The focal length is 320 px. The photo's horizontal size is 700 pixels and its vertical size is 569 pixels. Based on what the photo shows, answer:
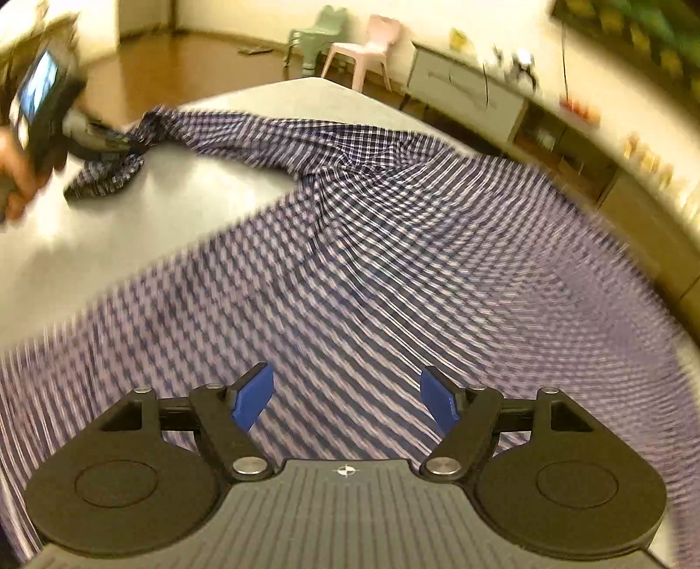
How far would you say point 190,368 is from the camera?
21.0 cm

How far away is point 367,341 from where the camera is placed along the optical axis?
9.44 inches

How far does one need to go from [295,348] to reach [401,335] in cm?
8.0

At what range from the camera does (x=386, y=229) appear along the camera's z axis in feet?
1.009

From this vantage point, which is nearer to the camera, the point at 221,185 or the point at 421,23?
the point at 221,185

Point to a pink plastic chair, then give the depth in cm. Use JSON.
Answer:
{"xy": [367, 47], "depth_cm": 157.9}

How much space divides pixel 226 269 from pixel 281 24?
283.4 centimetres

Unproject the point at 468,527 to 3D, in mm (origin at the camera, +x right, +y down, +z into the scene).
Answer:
(22, 40, 43)

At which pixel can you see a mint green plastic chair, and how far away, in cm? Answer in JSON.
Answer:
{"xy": [316, 31], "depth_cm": 168.6}

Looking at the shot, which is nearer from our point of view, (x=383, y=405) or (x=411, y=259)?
(x=383, y=405)

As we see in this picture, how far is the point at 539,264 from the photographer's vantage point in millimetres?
301

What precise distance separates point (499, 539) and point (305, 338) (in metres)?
0.205

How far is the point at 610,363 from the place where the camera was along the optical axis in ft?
0.786

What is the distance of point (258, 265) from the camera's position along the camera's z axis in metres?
0.270

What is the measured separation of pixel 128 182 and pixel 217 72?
2.323 metres

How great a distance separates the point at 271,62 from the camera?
2076 millimetres

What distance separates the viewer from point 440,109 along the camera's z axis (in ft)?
4.505

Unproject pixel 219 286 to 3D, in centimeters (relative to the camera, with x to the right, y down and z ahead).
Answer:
(-9.9, -0.6, 25.3)

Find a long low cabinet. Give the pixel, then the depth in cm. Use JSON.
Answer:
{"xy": [463, 88], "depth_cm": 121.9}

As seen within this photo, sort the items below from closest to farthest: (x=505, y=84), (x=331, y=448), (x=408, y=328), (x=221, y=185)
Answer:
(x=331, y=448)
(x=408, y=328)
(x=221, y=185)
(x=505, y=84)
